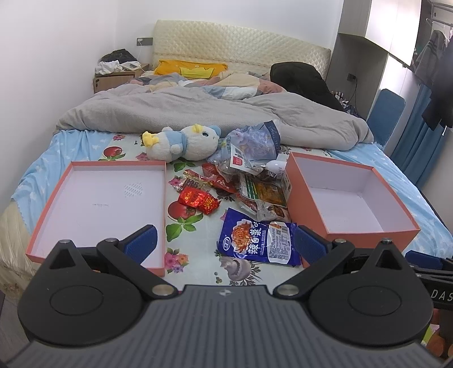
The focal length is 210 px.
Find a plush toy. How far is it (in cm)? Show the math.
Location: (195, 142)
Edge pixels: (145, 147), (218, 139)
Size in the image = sqrt((218 - 145)**2 + (147 - 139)**2) = 73 px
Actual size ~ 22.9 cm
Distance from the camera = focal length * actual size / size in the image = 210 * 22.9 / 73 = 65.9 cm
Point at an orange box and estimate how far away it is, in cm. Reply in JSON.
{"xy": [339, 198], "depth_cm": 63.0}
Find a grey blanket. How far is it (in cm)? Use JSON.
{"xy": [128, 107], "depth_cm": 73.1}
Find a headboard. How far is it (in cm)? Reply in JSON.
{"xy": [246, 49], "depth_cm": 177.4}
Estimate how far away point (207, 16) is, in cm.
161.4
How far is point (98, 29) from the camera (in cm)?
125.3
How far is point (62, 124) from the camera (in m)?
0.720
